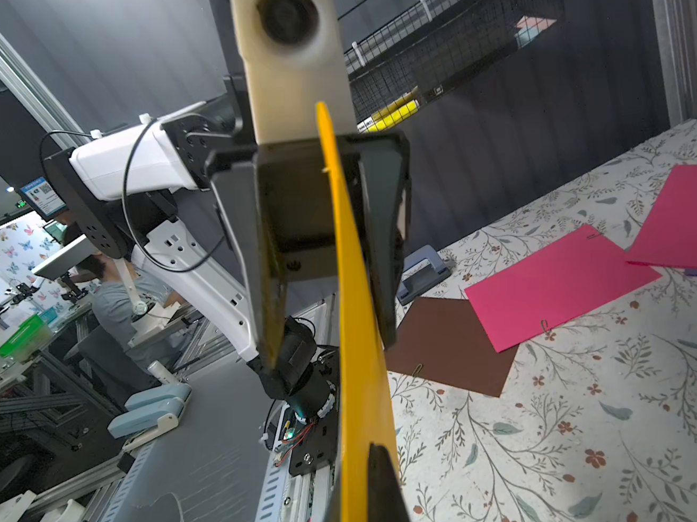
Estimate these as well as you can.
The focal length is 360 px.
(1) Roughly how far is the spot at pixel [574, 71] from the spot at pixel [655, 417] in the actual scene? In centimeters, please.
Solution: Around 57 centimeters, point to point.
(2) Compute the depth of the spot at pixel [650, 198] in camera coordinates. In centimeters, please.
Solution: About 50 centimeters from the camera.
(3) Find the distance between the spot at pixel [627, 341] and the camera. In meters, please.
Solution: It's about 0.36 meters away.
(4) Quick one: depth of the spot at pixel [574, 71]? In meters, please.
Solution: Close to 0.62 meters.
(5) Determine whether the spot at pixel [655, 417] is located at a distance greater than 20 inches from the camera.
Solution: No
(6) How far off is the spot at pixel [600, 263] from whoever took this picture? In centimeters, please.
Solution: I'd say 46 centimeters.
